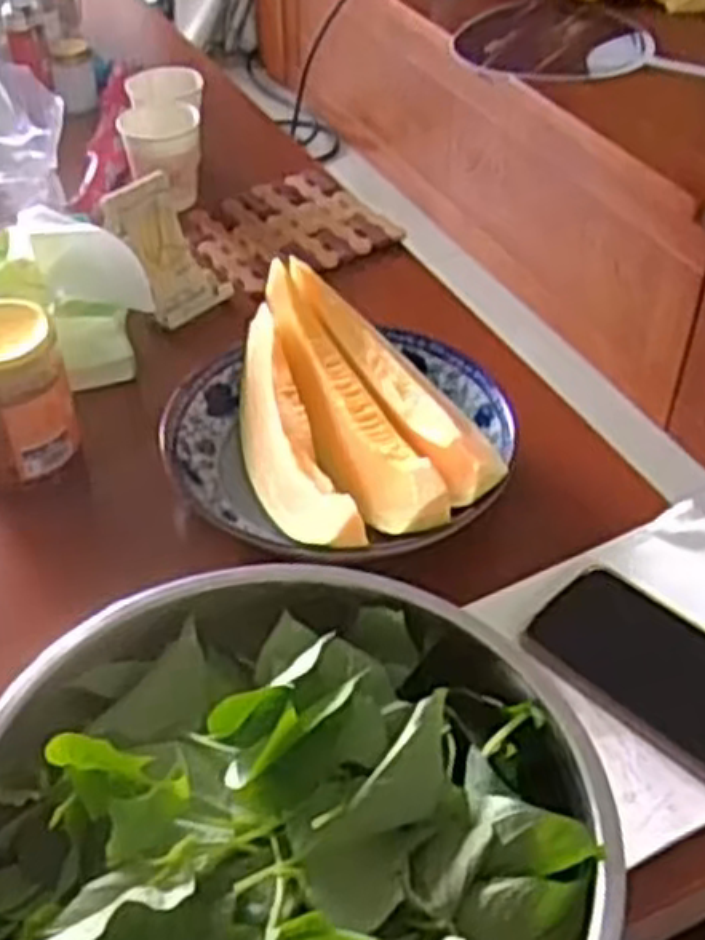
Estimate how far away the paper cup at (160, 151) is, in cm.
99.5
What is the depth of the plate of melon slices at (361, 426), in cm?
70.4
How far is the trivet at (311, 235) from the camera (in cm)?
95.8
